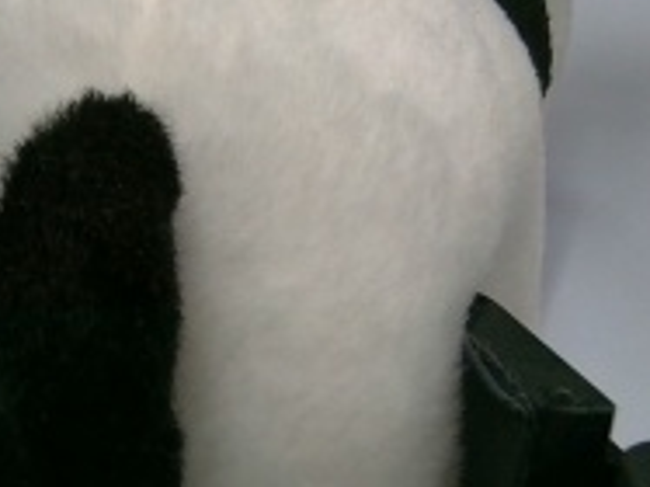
### Please tell me the depth of the surface at (550, 113) as seen from the camera. A rough figure will do.
I'd estimate 0.33 m.

### In three-dimensional space, how far apart are the surface at (481, 200) and the surface at (557, 481)? A rough figure will do.
0.04 m

### Estimate the camera's range to the surface at (557, 481). A rough figure will do.
Approximately 0.08 m.

